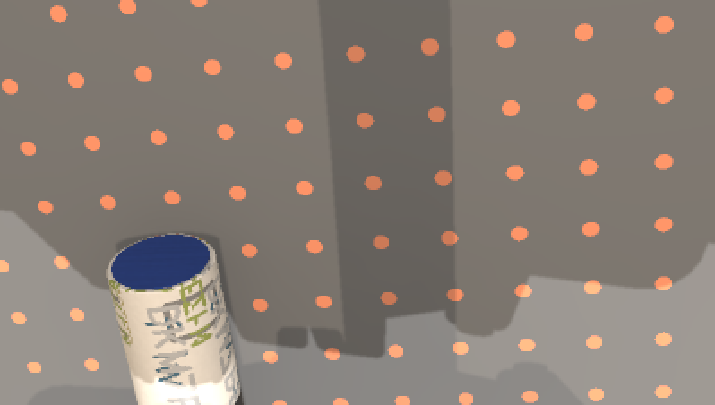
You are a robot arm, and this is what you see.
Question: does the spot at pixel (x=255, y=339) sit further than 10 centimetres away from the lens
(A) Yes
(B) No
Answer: A

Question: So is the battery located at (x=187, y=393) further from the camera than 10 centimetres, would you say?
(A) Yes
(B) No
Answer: A

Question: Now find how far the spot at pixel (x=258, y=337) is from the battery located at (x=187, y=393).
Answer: 1.6 centimetres

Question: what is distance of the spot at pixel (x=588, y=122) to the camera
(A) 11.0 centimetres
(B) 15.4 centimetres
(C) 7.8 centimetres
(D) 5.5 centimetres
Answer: B

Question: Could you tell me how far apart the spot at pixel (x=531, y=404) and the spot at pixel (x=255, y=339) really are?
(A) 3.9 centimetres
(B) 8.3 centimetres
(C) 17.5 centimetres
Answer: A

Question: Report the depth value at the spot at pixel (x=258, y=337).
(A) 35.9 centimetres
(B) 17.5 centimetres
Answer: B

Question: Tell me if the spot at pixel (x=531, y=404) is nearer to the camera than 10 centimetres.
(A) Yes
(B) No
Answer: B

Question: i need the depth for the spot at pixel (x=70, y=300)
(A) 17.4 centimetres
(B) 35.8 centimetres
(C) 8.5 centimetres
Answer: A

